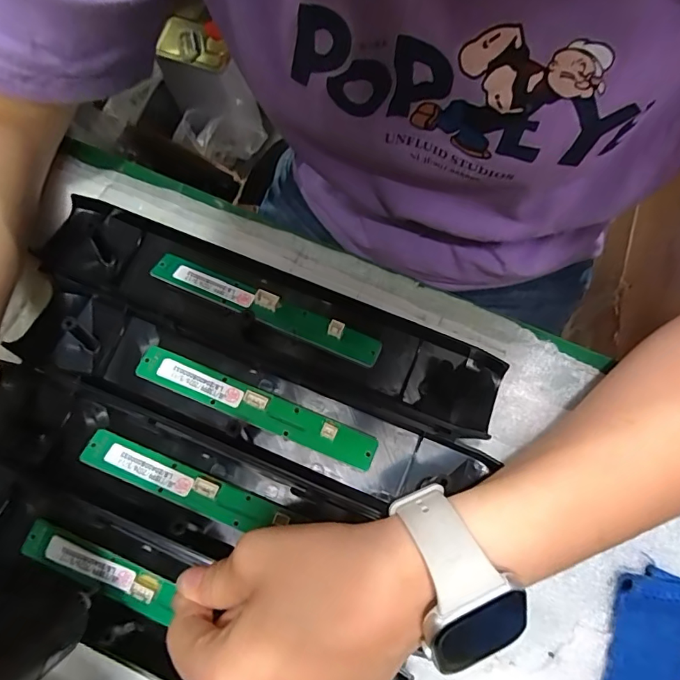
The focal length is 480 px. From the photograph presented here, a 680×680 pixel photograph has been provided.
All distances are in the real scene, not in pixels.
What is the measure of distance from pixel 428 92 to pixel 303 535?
21.4cm

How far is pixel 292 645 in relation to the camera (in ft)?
0.553

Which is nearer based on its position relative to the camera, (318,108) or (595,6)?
(595,6)

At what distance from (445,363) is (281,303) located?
10.0cm

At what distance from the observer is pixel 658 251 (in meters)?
0.724

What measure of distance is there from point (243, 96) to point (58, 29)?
0.928m

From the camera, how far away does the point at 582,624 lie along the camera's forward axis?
24.4cm

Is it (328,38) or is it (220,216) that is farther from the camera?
(220,216)

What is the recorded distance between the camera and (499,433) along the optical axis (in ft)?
0.862

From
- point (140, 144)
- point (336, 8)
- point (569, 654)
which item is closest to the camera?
point (336, 8)

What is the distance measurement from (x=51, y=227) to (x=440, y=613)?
29.1cm

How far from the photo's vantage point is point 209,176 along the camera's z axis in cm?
93.4

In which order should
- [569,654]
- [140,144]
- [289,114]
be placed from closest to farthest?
1. [569,654]
2. [289,114]
3. [140,144]

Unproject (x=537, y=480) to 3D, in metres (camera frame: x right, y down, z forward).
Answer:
(0.080, 0.057, 0.195)

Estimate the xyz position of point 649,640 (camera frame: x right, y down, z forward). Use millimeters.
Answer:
(155, 150, 240)

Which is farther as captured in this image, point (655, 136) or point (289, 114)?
point (289, 114)

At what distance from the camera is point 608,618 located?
0.245m

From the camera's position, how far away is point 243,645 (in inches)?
6.69

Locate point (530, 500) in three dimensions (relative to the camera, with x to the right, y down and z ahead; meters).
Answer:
(0.076, 0.064, 0.191)

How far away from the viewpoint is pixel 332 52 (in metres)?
0.231

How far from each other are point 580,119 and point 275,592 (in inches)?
9.60

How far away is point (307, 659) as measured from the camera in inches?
6.61

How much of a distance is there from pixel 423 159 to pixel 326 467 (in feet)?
0.614
